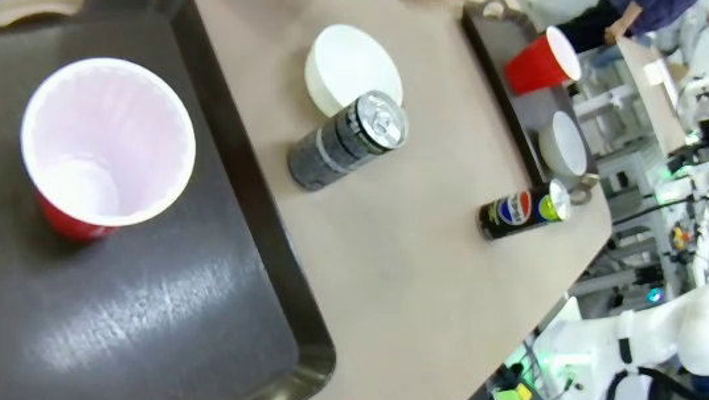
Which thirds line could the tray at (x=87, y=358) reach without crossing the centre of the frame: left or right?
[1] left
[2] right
[1]
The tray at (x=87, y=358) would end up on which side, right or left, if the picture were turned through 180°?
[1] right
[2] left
[1]
